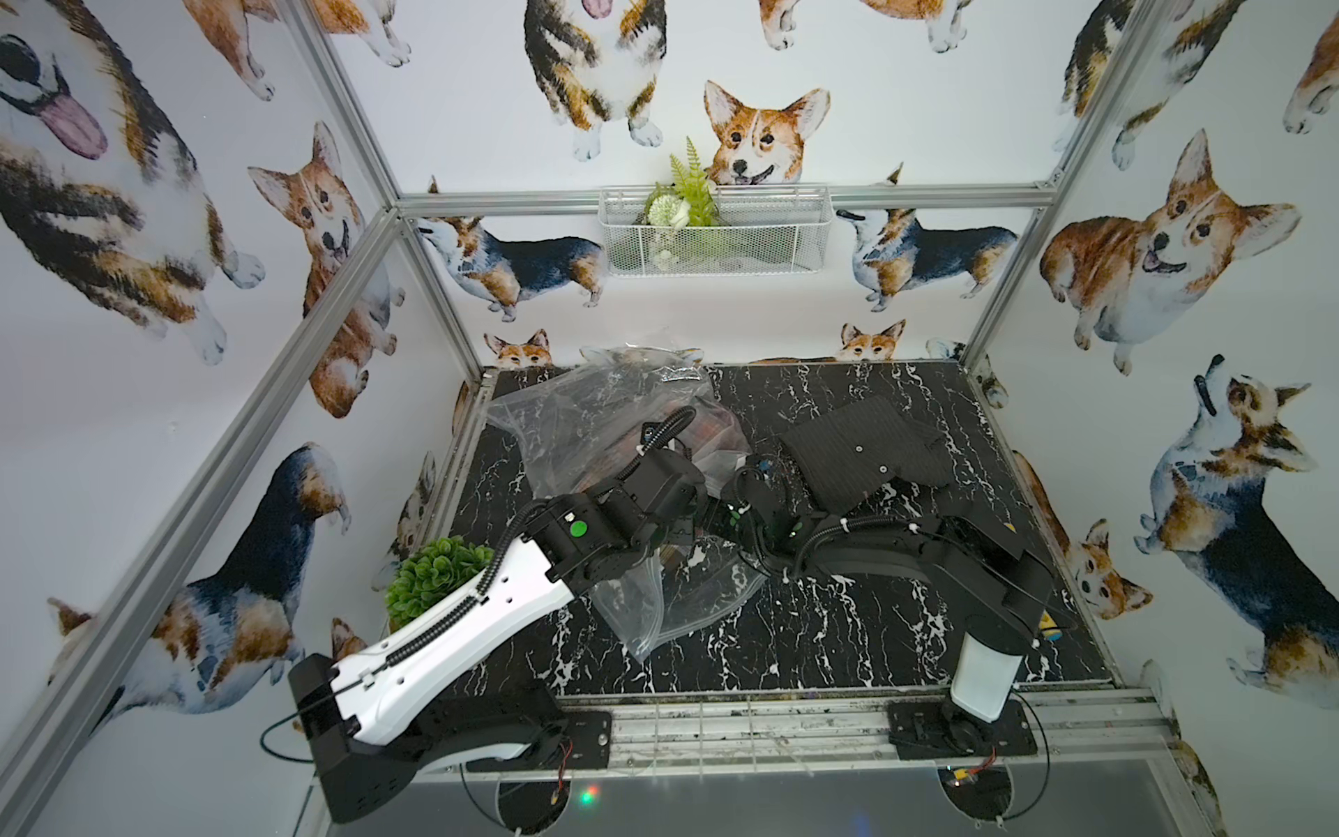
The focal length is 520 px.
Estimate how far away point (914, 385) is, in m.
1.209
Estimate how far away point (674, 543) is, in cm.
63.2
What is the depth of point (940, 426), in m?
1.128
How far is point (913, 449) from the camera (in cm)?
104.2
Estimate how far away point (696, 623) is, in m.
0.777
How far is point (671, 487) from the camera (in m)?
0.514
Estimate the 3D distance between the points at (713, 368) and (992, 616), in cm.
85.8
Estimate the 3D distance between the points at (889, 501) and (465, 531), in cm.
80.8
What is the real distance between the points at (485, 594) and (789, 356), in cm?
97.7
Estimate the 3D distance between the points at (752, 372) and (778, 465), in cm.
27.2
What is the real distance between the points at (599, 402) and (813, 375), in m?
0.503
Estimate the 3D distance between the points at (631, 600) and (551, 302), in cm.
64.5
